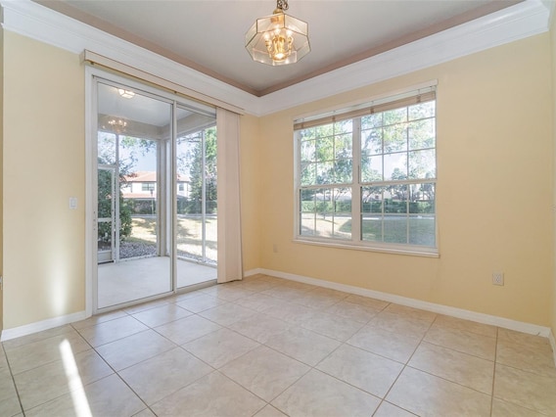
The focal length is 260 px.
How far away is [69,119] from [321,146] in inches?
117

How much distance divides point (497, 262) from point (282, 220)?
2.64m

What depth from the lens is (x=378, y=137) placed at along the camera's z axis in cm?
331

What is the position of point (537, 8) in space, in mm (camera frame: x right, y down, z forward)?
(2200, -1696, 2287)

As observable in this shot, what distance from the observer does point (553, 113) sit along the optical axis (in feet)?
7.31

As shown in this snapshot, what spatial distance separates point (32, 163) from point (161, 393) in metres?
2.27

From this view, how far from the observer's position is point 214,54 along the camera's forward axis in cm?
332

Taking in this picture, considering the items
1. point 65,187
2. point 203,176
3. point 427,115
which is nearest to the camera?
point 65,187

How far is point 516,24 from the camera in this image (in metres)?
2.40

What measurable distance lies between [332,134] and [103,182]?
2.93 meters

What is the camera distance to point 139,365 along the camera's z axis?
6.10ft

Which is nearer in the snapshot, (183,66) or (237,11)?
(237,11)

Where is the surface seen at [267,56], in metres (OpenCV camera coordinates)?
(-0.09, -1.25, 2.18)

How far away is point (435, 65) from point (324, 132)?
1.47 m

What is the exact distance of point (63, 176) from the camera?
8.21 ft

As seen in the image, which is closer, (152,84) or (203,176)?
(152,84)

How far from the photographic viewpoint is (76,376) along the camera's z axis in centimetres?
173

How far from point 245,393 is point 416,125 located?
10.1 ft

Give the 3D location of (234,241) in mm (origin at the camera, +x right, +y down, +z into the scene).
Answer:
(-672, 504, 4038)

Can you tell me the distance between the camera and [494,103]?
99.4 inches

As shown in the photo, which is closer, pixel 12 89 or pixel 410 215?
pixel 12 89

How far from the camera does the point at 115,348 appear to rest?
2074 mm

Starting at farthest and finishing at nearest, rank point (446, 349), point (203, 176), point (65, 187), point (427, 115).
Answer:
point (203, 176), point (427, 115), point (65, 187), point (446, 349)
